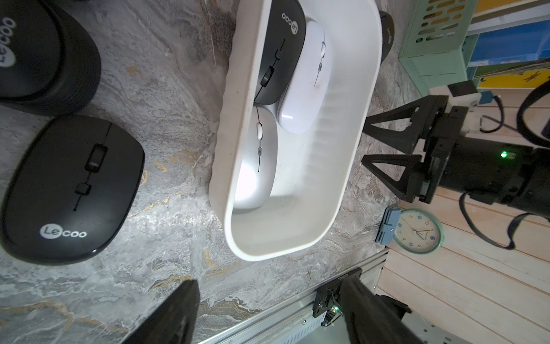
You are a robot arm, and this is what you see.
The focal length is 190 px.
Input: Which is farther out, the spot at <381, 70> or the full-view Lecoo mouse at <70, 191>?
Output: The spot at <381, 70>.
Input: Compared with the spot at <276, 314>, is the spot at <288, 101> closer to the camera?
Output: Yes
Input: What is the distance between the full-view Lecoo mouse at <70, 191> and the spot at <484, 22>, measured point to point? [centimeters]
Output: Best guess: 54.6 centimetres.
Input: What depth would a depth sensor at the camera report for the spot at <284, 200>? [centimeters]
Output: Depth: 27.0 centimetres.
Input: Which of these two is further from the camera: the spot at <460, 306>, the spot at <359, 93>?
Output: It's the spot at <460, 306>.
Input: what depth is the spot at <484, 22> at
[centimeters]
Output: Close to 30.2 centimetres.
